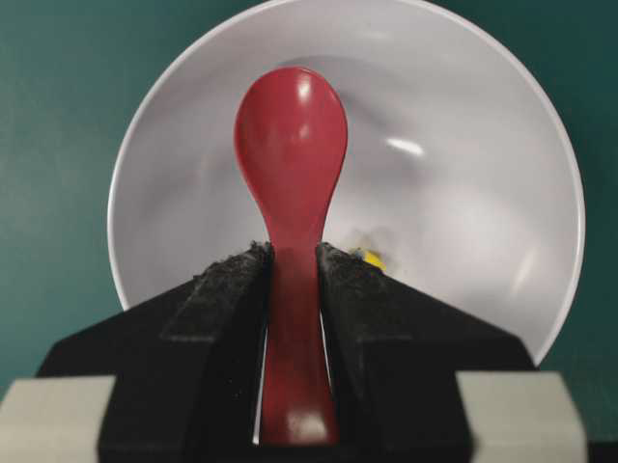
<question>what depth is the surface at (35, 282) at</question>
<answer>28.4 cm.</answer>
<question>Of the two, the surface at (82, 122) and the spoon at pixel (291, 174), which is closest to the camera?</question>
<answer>The spoon at pixel (291, 174).</answer>
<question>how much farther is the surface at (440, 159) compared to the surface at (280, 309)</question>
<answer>9.5 cm.</answer>
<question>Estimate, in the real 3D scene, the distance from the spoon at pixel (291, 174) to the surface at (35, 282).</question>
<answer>16.5 cm.</answer>
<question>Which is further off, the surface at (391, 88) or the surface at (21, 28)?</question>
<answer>The surface at (21, 28).</answer>
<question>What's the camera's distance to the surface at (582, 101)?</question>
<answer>26.6 cm.</answer>
